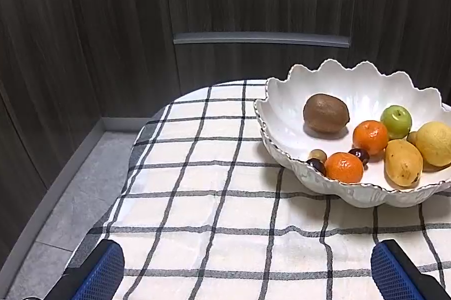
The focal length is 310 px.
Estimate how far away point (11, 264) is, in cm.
68.8
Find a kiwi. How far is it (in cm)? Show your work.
Pixel: (326, 114)
Edges: (303, 111), (349, 120)
Span in pixels = √((349 - 303)² + (120 - 111)²) = 47 px
Physical span ≈ 6.4 cm
Distance from the camera = focal length × physical span / span in pixels = 310 × 6.4 / 47 = 42.2 cm
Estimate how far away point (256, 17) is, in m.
0.902
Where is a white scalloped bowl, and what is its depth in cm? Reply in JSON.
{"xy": [356, 88], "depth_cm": 46.5}
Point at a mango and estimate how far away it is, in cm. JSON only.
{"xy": [403, 162], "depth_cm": 32.3}
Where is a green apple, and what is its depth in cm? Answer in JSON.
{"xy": [396, 121], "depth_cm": 38.0}
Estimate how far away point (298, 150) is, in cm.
39.4
